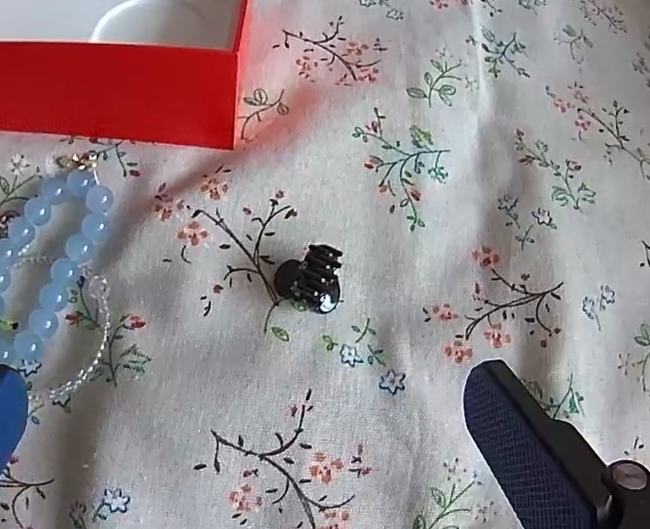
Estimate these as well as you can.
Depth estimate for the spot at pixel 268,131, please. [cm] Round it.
22 centimeters
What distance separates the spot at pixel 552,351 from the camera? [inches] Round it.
8 inches
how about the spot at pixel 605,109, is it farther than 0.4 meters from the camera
no
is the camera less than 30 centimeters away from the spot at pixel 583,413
yes
